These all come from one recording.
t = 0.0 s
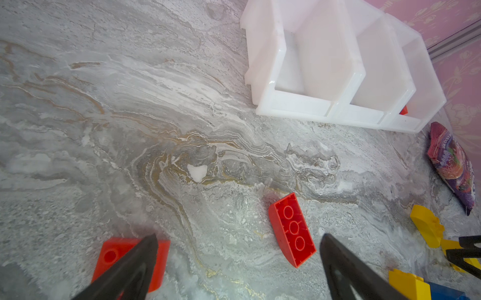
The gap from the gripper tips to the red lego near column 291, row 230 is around 11.9 centimeters.
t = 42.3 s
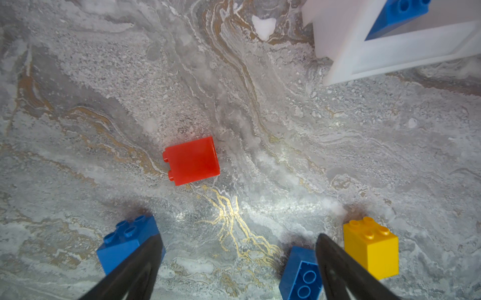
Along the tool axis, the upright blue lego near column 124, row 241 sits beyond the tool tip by 2.5 centimeters.
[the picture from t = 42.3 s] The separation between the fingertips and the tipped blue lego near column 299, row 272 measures 11.5 centimeters.
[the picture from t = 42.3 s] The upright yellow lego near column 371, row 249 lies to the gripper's right.
